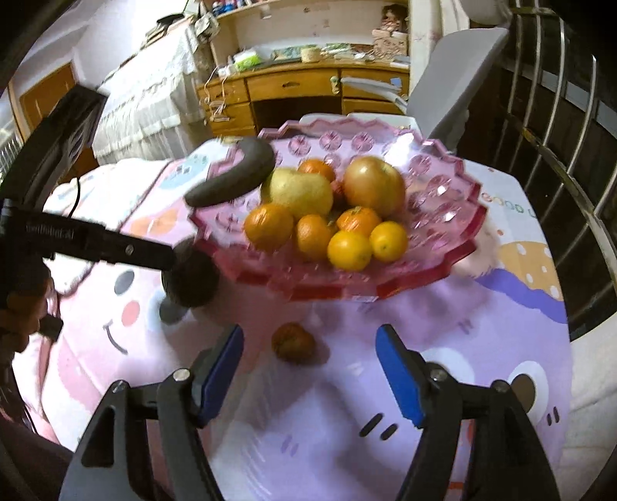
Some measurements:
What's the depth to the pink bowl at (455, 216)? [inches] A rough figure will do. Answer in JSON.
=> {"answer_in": 7}
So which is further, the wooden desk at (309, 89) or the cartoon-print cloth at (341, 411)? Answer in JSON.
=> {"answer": "wooden desk"}
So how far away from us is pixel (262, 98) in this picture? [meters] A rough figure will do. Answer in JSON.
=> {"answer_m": 0.99}
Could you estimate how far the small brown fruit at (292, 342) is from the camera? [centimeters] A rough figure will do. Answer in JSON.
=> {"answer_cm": 16}
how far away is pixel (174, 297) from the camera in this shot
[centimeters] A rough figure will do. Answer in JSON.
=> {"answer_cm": 18}
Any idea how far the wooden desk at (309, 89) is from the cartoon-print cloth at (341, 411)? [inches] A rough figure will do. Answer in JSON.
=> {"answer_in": 48}
